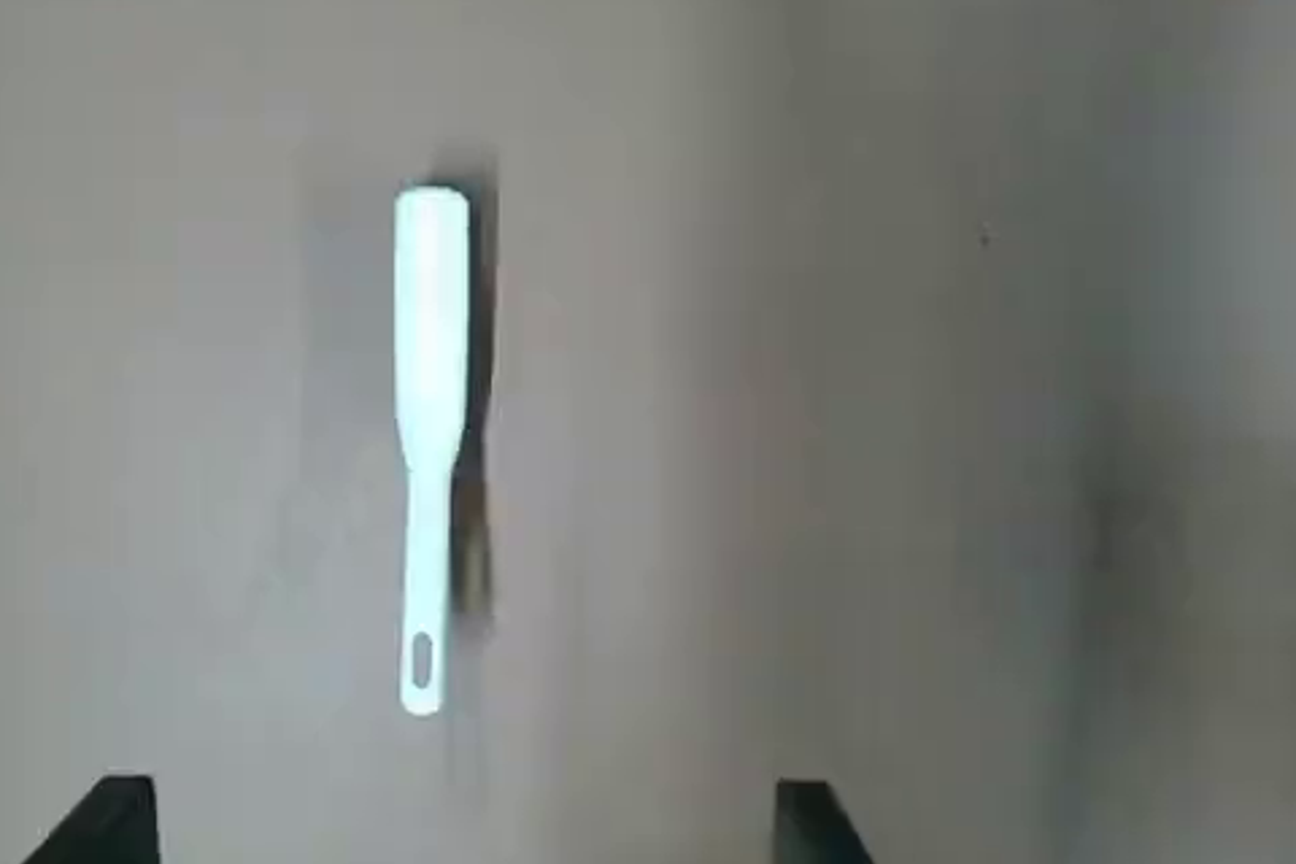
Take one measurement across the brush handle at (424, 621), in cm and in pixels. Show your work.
Actual span ≈ 12.5 cm
Edges: (421, 714), (431, 477)
Span in the image = sqrt((431 - 421)^2 + (714 - 477)^2) = 237 px
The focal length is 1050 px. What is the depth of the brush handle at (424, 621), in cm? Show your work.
Depth = focal length * actual span / span in the image = 1050 * 12.5 / 237 = 55.4 cm
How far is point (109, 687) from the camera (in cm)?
63.7
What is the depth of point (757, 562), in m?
0.615
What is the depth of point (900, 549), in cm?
61.2
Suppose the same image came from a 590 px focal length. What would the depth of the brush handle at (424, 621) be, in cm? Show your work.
Depth = focal length * actual span / span in the image = 590 * 12.5 / 237 = 31.1 cm
